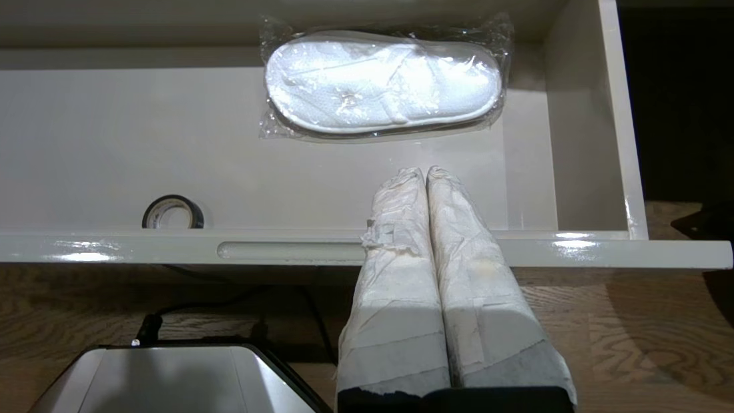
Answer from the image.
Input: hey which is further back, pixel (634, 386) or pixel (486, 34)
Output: Pixel (634, 386) is more distant.
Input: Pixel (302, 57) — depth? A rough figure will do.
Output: 511 mm, roughly.
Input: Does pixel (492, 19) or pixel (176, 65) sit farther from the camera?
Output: My answer is pixel (176, 65).
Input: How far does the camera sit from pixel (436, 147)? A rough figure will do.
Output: Around 515 mm.
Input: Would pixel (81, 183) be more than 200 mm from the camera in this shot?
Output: yes
